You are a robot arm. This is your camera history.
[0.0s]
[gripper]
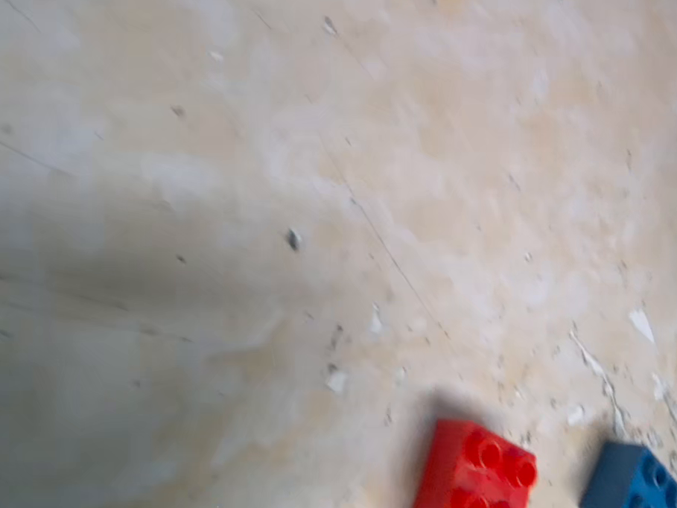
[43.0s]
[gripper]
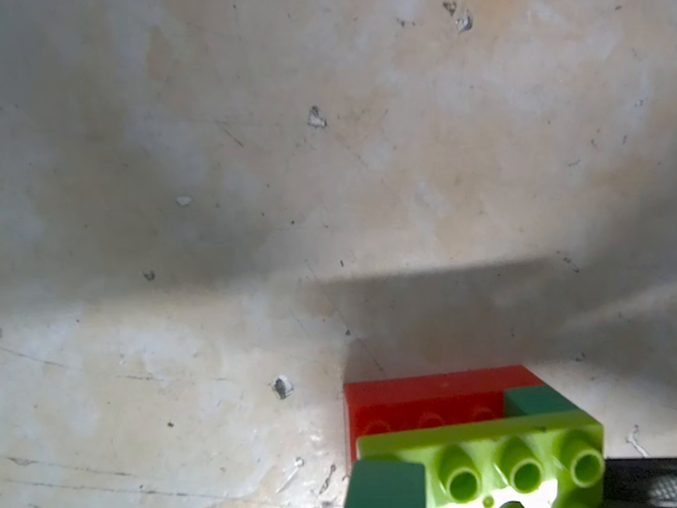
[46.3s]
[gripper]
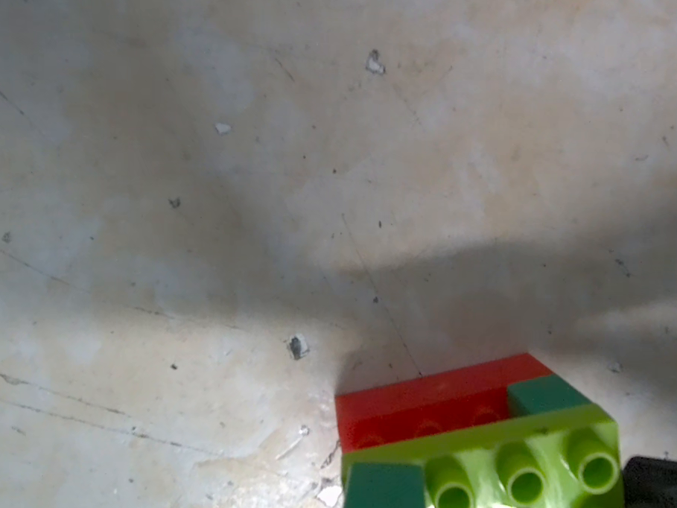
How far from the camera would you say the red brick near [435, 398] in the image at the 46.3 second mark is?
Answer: Depth: 0.134 m.
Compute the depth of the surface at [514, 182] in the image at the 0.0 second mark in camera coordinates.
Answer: Somewhere near 0.215 m.
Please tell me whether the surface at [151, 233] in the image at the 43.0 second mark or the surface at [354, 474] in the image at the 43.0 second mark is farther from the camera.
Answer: The farther one is the surface at [151, 233] in the image at the 43.0 second mark.
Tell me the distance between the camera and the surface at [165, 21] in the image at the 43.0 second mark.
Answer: It's 0.154 m away.
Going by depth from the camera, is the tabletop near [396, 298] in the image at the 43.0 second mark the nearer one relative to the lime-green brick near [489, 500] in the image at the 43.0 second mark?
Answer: nope
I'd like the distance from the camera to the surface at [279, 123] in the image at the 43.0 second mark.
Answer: Maybe 0.158 m.
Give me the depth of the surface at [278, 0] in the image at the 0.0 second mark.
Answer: It's about 0.190 m away.
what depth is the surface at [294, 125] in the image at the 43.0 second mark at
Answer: It's 0.158 m away.
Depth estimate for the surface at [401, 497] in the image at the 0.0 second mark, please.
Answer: The surface at [401, 497] in the image at the 0.0 second mark sits about 0.164 m away.
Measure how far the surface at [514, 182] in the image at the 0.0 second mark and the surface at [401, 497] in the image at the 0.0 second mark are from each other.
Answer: It's about 0.130 m.
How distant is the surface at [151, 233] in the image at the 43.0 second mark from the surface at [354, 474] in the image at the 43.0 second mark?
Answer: Roughly 0.097 m.
